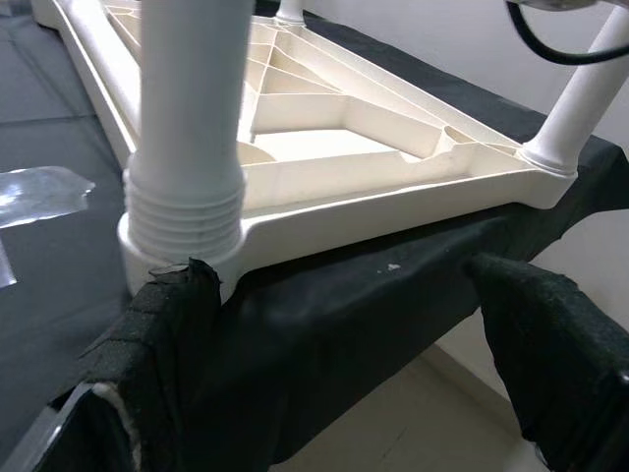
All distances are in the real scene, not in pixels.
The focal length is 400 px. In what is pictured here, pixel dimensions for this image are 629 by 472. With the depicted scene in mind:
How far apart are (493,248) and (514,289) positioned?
256mm

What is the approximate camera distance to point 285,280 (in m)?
0.196

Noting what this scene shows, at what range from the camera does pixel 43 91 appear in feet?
1.015

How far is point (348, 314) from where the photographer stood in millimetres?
195

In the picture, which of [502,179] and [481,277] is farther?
[502,179]

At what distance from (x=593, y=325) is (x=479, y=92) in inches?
28.34

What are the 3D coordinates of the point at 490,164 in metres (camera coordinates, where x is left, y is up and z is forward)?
(-0.154, 0.062, 0.350)

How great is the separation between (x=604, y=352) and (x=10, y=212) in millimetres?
232

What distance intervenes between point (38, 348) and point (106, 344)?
93 mm

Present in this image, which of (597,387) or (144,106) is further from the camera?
(144,106)

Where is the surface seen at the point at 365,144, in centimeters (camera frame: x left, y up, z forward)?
(-4.5, 8.4, 36.7)

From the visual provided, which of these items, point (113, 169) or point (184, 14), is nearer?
point (184, 14)

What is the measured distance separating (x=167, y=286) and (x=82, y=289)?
0.320 feet

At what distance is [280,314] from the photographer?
179 mm

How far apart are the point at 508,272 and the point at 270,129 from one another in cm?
28.1

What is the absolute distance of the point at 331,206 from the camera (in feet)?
0.647

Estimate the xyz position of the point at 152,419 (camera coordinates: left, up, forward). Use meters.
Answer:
(0.027, -0.031, 0.066)

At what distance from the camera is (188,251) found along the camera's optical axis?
0.457 feet

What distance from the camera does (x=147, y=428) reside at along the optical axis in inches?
2.54

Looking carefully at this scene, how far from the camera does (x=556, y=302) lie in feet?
0.241

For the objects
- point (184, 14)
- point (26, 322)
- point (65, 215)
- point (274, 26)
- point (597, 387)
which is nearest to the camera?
point (597, 387)

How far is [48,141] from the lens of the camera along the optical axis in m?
0.254

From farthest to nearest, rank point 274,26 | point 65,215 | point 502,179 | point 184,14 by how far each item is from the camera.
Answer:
point 274,26, point 502,179, point 65,215, point 184,14
